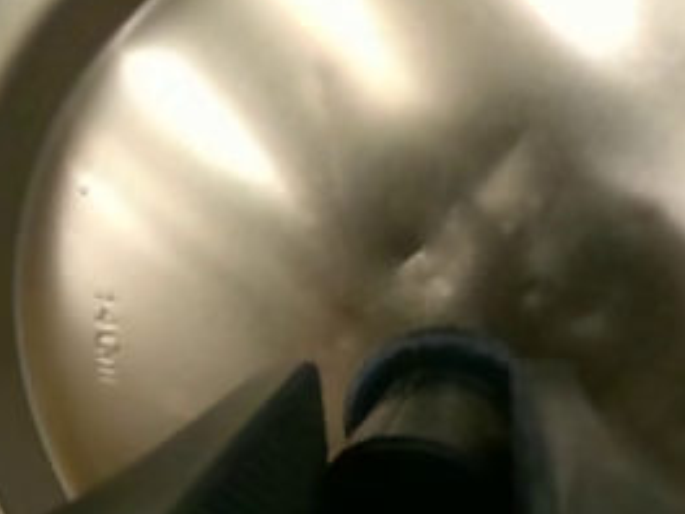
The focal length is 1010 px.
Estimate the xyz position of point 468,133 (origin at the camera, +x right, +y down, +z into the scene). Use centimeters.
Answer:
(1.9, -1.9, 15.1)

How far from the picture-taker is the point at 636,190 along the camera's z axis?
0.479 feet

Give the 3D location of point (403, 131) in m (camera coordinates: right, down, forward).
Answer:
(0.009, -0.019, 0.154)

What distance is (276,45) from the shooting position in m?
0.157

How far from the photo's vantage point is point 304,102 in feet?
0.516

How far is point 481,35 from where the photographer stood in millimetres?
148

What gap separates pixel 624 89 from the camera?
0.471ft

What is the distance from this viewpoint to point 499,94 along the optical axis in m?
0.149

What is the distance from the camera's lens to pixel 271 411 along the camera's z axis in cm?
11.0

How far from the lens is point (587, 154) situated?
0.482ft

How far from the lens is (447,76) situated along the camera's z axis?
0.493ft
